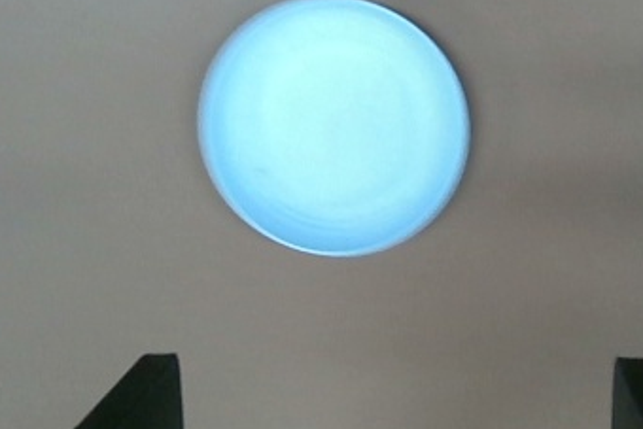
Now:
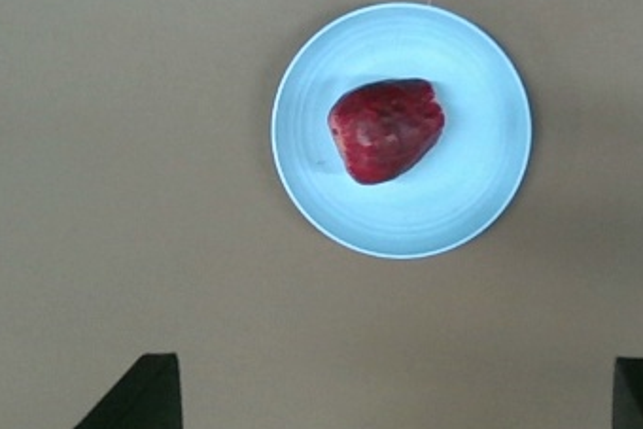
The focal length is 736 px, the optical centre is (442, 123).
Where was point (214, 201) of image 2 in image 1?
[163, 221]
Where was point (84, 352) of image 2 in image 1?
[59, 387]
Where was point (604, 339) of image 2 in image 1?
[580, 310]
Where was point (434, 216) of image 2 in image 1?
[381, 208]
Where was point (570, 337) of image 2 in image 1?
[540, 312]
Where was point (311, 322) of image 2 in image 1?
[277, 329]
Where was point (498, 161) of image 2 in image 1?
[437, 144]
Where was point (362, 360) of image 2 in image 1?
[334, 361]
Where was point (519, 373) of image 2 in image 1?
[494, 354]
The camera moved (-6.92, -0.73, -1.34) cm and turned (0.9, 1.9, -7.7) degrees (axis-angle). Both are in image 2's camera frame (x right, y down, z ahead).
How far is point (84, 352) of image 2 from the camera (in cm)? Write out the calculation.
Same point in image 1: (59, 387)
Lens distortion: small
With the camera's turn undone = (59, 387) rotated by (-0.9, -1.9, 7.7) degrees = (-8, 348)
Parallax in x = -8 − 84 = -92 px
Pixels from centre = -8 − 442 = -450 px
Depth = (focal length × move right − pixels from centre × move ahead) / parallax = (736 × (-6.92) − (-450) × (-1.34)) / (-92) = (-5093.12 − 603) / (-92) = -5696.12 / (-92) = 61.9 cm
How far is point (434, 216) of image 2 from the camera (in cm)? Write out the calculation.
Same point in image 1: (381, 208)
Lens distortion: small
With the camera's turn undone = (381, 208) rotated by (-0.9, -1.9, 7.7) degrees = (345, 209)
Parallax in x = 345 − 434 = -89 px
Pixels from centre = 345 − 442 = -97 px
Depth = (focal length × move right − pixels from centre × move ahead) / parallax = (736 × (-6.92) − (-97) × (-1.34)) / (-89) = (-5093.12 − 129.98) / (-89) = -5223.1 / (-89) = 58.7 cm
